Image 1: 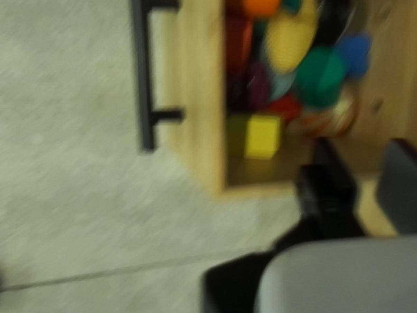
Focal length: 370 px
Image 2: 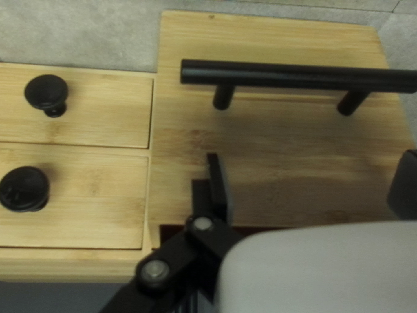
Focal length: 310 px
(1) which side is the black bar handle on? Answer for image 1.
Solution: Left.
